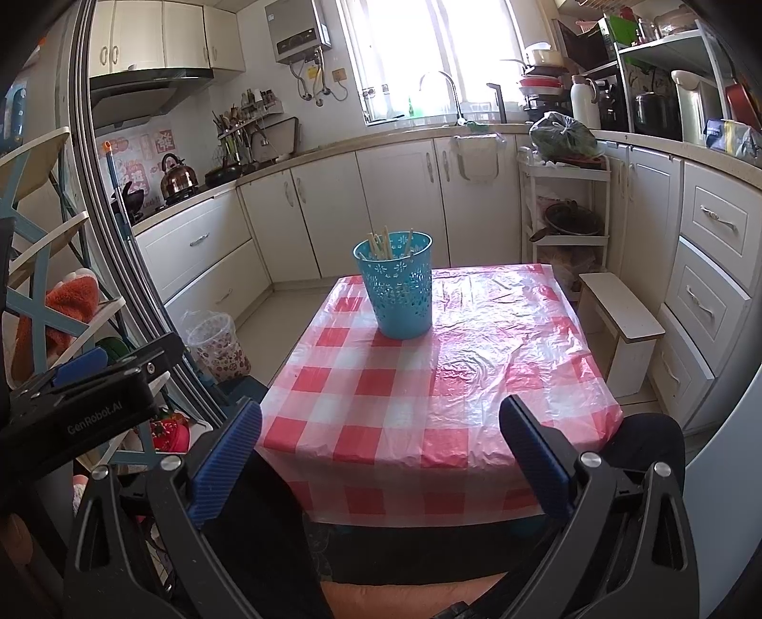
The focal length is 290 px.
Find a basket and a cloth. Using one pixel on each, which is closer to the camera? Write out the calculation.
Basket: pixel (398, 284), depth ≈ 45.0 cm
Cloth: pixel (379, 431), depth ≈ 36.3 cm
Compare the depths: 36.3 < 45.0
Answer: cloth
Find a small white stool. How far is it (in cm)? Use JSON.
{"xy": [620, 329], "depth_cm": 62.1}
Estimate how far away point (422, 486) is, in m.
0.326
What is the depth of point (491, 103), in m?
1.356
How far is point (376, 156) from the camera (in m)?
1.223
